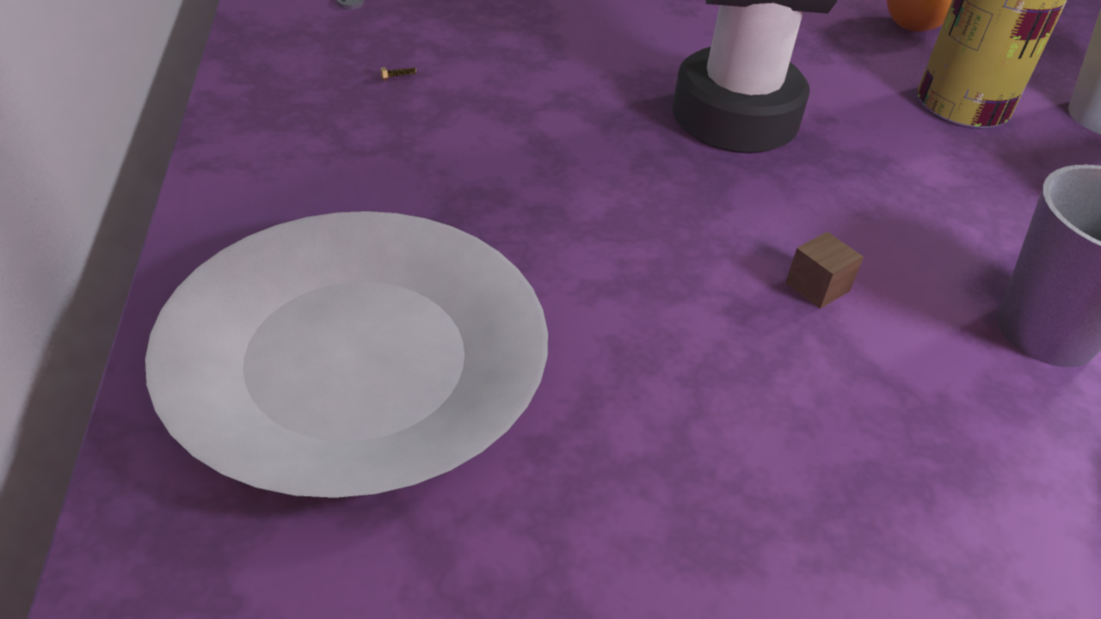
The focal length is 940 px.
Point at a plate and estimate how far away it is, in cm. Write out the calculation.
Pixel: (347, 354)
Edge pixels: (146, 371), (547, 336)
Span in pixels = sqrt((547 - 146)**2 + (371 - 336)**2) = 403 px
Actual span ~ 18.3 cm
Distance = focal length * actual span / span in pixels = 940 * 18.3 / 403 = 42.7 cm
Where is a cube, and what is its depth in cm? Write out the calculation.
Pixel: (823, 269)
Edge pixels: (804, 296), (841, 243)
Span in pixels = sqrt((841 - 804)**2 + (296 - 243)**2) = 65 px
Actual span ~ 3.5 cm
Distance = focal length * actual span / span in pixels = 940 * 3.5 / 65 = 50.6 cm
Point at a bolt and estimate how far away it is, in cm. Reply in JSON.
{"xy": [396, 72], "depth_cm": 64.2}
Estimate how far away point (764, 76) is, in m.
0.588
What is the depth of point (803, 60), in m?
0.704
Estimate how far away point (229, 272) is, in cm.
47.3
